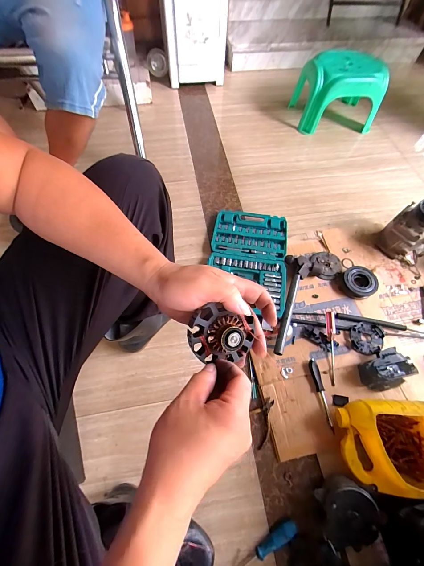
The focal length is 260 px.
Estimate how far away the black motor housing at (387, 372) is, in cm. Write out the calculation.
Edges: (363, 384), (408, 357)
True size across the view ≈ 13.9 cm
Size in pixels = sqrt((408 - 363)^2 + (384 - 357)^2) = 52 px
Depth = focal length * true size / size in pixels = 260 * 13.9 / 52 = 69.5 cm
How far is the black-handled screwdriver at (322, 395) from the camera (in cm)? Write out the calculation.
Edges: (310, 359), (334, 432)
True size across the view ≈ 19.5 cm
Size in pixels = sqrt((334 - 310)^2 + (432 - 359)^2) = 77 px
Depth = focal length * true size / size in pixels = 260 * 19.5 / 77 = 65.8 cm
